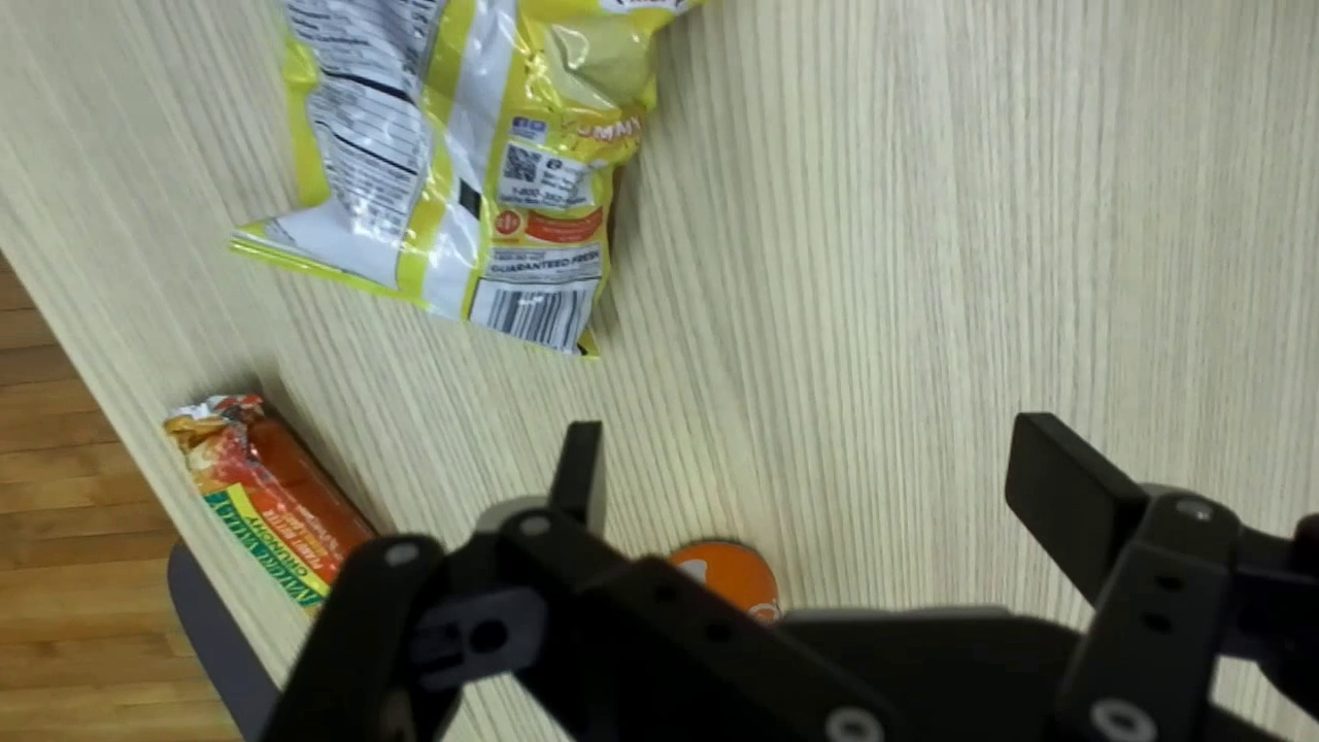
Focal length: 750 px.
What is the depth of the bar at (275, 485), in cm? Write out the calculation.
Real span ≈ 4.3 cm
Edge pixels: (227, 526), (311, 456)
Span in pixels = √((311 - 227)² + (526 - 456)²) = 109 px
Depth = focal length × real span / span in pixels = 750 × 4.3 / 109 = 29.6 cm
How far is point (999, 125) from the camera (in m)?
0.257
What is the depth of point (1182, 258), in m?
0.276
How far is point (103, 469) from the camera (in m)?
1.226
